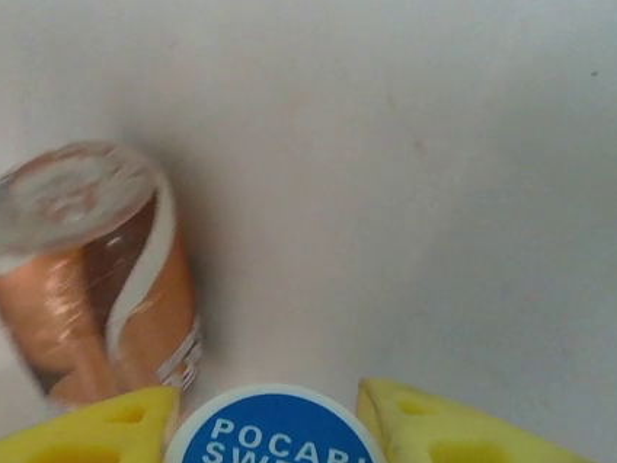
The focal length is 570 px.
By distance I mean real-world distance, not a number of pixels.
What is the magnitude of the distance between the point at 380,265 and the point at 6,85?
0.590 ft

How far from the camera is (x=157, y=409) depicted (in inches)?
3.13

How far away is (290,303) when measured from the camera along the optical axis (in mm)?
178

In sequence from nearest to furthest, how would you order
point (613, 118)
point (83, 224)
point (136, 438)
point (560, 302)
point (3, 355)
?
point (136, 438)
point (613, 118)
point (560, 302)
point (83, 224)
point (3, 355)

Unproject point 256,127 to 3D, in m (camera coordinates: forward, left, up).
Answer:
(0.155, 0.014, 0.028)

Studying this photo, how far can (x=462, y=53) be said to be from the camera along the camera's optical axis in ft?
0.373

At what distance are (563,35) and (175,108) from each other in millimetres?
110

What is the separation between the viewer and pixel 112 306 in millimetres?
145

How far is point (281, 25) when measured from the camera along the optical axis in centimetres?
13.6

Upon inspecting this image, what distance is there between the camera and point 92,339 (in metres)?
0.149

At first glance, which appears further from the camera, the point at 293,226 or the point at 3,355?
the point at 3,355

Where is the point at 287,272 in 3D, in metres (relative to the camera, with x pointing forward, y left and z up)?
(0.173, 0.007, -0.012)

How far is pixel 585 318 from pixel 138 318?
0.106 meters

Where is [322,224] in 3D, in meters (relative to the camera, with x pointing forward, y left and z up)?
(0.156, -0.003, 0.002)

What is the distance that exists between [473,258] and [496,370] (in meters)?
0.030

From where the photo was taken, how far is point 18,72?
0.718 feet

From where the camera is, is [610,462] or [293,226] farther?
[293,226]

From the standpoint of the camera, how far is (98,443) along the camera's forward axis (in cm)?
6.9

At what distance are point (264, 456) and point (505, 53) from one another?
0.085m

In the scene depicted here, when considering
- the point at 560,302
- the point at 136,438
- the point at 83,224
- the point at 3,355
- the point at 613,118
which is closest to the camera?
the point at 136,438

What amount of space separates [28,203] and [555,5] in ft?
0.446

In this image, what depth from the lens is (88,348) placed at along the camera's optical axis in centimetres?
15.0

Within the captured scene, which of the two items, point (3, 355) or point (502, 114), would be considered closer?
point (502, 114)
